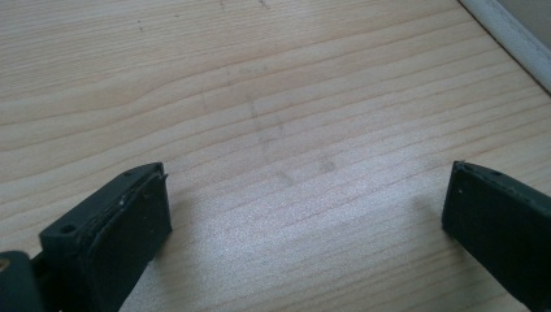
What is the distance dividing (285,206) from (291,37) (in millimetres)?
85

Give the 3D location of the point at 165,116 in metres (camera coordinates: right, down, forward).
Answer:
(-0.048, -0.017, 0.122)

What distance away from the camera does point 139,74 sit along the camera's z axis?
131mm

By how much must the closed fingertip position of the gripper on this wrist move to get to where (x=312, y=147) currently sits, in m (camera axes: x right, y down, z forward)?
(0.006, -0.011, 0.002)

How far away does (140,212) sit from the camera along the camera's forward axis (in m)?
0.071

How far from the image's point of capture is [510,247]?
0.229 feet

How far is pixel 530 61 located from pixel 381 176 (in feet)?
0.321

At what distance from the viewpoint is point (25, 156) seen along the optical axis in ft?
0.373

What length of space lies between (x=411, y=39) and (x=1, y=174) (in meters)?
0.190

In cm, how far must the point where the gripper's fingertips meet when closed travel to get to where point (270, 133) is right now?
2.1

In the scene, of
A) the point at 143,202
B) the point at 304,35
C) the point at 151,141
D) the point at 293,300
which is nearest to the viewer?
the point at 143,202

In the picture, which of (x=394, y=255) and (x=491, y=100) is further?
(x=491, y=100)

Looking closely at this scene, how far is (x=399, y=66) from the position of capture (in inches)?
5.25

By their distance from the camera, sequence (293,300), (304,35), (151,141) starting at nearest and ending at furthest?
(293,300), (151,141), (304,35)

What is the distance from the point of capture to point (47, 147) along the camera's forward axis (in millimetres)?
115

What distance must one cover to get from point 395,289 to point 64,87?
0.160 metres

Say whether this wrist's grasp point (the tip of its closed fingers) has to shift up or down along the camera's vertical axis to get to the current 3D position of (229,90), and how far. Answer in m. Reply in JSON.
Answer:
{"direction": "up", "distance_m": 0.037}

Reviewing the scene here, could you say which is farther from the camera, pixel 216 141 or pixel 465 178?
pixel 216 141

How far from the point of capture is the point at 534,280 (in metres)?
0.065

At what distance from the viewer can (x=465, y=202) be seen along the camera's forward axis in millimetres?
82

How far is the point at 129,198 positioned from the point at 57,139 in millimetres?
76

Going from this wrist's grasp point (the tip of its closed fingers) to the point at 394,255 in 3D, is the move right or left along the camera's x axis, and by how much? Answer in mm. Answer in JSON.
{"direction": "right", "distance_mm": 33}

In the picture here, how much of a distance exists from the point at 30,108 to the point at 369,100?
0.150 meters

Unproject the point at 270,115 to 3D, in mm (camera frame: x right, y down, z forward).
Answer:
(-2, -18, 122)

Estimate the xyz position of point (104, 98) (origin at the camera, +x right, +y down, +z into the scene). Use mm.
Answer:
(-77, -26, 125)

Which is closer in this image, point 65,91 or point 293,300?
point 293,300

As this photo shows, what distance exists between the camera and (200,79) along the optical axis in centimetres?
13.0
